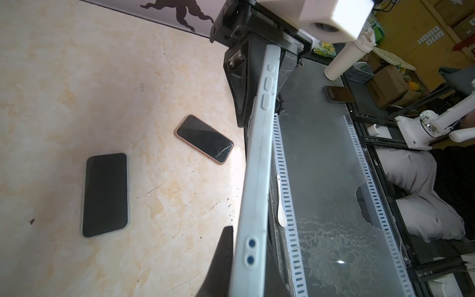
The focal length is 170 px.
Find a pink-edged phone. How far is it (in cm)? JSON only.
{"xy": [197, 133], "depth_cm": 44.7}
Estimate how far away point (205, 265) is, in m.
0.35
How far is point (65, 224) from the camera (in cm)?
30.2
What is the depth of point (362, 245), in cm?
49.1
